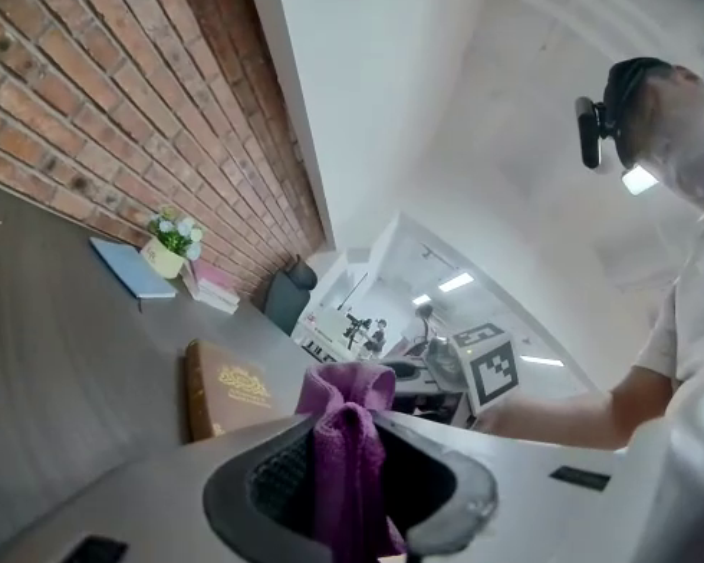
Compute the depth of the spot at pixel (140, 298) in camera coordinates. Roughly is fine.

33 cm

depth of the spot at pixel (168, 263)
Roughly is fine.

50 cm

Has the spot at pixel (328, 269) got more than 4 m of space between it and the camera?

no

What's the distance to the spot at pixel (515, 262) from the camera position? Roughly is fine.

190 cm

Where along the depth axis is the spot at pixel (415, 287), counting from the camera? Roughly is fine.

523 cm

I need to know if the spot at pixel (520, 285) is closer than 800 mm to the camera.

no

